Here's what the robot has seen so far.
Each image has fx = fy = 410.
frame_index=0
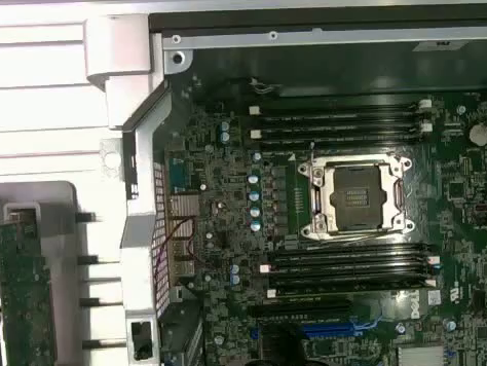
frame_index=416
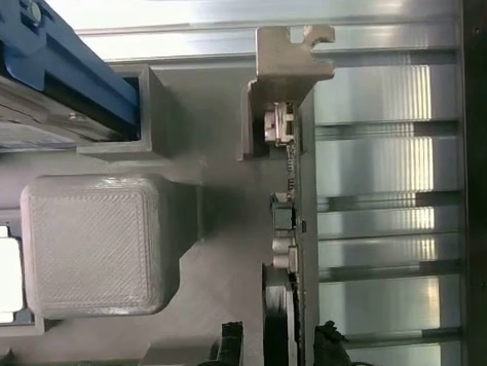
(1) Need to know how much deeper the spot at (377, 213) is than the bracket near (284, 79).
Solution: about 12.1 centimeters
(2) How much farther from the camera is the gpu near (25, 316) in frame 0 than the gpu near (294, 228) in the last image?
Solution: 17.0 centimeters
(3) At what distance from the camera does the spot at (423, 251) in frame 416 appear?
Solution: about 22.2 centimeters
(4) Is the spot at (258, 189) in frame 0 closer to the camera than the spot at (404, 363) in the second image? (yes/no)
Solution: no
